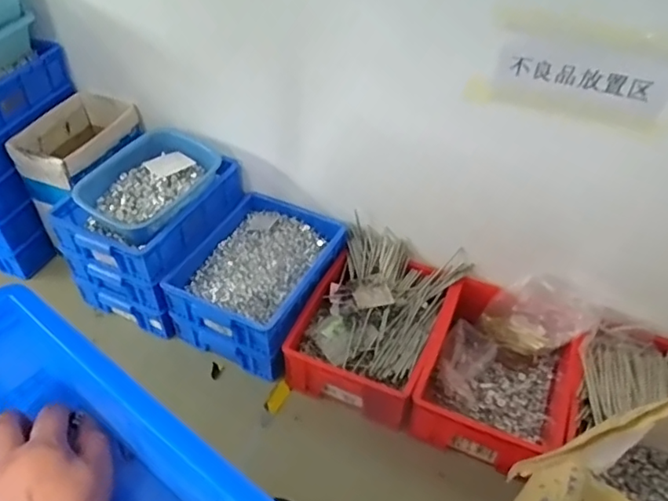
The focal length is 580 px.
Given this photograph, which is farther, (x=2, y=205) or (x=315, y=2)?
(x=2, y=205)

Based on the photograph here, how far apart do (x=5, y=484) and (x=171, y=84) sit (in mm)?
1467

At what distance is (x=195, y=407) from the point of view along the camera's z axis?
1.41 meters

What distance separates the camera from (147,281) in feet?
4.52

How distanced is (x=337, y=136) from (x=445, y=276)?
454 mm

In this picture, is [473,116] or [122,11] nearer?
[473,116]

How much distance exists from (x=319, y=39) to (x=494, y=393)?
0.92 m

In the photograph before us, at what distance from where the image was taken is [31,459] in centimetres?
39.1

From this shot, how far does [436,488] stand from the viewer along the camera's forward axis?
1.26 metres

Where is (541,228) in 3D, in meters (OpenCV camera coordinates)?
(0.509, -0.054, 1.451)

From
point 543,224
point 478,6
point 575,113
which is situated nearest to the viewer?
point 478,6

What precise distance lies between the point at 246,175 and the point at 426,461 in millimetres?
897

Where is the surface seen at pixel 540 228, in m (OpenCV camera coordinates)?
(0.508, -0.052, 1.454)

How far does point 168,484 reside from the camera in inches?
17.20

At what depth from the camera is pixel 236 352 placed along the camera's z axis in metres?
1.40

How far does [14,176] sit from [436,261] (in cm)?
117.4

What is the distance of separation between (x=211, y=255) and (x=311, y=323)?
32.5 cm

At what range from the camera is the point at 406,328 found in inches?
54.55

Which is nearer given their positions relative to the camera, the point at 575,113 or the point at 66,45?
the point at 575,113

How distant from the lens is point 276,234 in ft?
5.19

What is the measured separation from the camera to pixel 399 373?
4.201ft

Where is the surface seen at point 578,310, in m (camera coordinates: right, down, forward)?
(0.566, 0.140, 1.357)

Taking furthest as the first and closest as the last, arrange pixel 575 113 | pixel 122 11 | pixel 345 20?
pixel 122 11
pixel 345 20
pixel 575 113
